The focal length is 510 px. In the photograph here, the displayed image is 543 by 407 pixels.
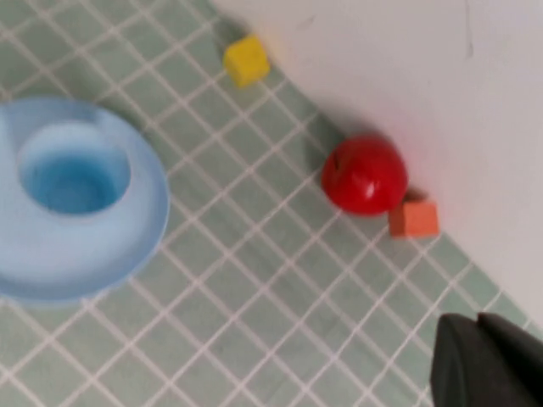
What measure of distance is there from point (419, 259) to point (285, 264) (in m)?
0.157

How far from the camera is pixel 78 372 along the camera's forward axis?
423 mm

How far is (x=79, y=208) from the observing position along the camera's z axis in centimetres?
44.8

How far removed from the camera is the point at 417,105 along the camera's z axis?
0.460 metres

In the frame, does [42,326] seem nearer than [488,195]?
Yes

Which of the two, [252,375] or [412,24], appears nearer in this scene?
[412,24]

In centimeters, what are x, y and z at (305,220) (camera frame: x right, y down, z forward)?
(4.2, 1.1, 52.6)

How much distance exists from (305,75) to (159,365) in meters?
0.320

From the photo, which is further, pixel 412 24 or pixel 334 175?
pixel 334 175

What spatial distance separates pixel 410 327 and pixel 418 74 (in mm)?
261

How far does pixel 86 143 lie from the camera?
1.300 feet

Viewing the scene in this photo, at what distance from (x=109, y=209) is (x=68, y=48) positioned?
163 mm

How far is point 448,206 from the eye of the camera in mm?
539

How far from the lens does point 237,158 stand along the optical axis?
51.7 centimetres

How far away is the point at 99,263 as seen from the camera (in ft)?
1.462

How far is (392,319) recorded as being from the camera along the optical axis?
53.3cm

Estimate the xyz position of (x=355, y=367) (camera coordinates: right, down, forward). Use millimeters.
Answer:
(90, 156, 507)
